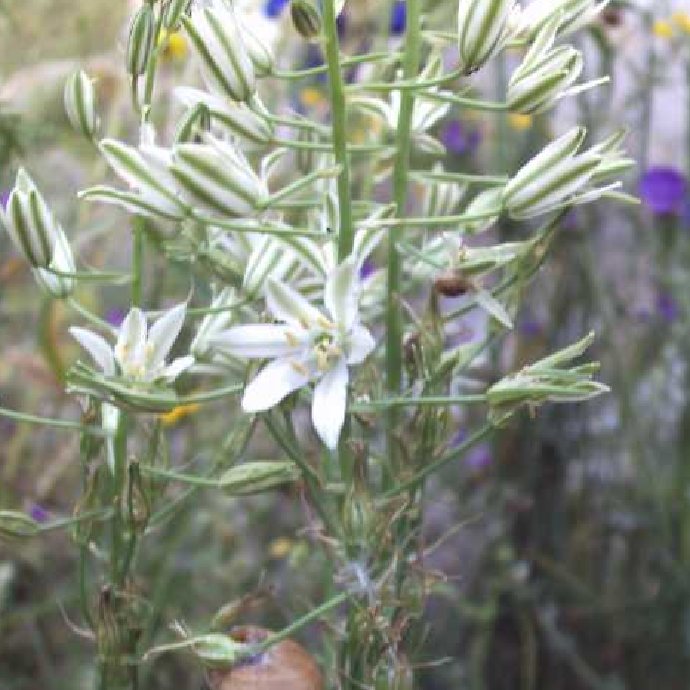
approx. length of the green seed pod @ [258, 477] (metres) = 0.014
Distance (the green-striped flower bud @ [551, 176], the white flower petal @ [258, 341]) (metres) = 0.055
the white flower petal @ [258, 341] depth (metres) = 0.292
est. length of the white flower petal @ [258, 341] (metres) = 0.015
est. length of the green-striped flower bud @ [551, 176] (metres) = 0.018
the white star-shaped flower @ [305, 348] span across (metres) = 0.028
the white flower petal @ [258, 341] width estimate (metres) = 0.005
